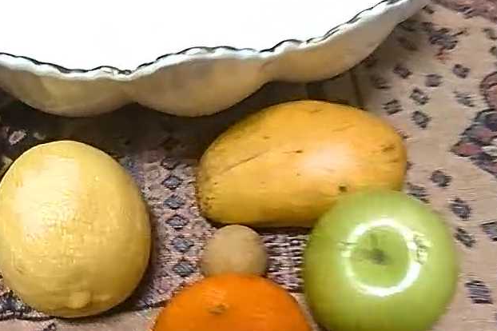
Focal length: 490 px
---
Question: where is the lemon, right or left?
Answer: Left

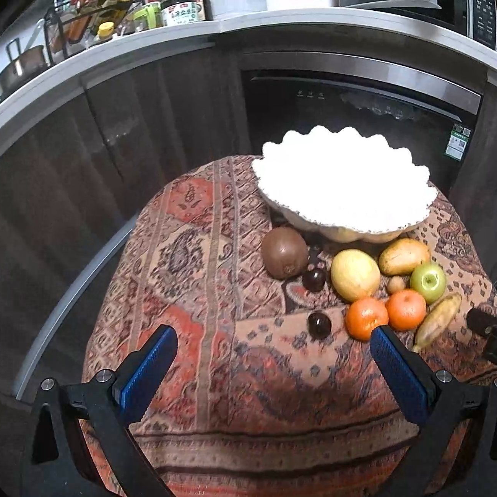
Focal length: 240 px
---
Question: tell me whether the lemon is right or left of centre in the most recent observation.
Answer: Right

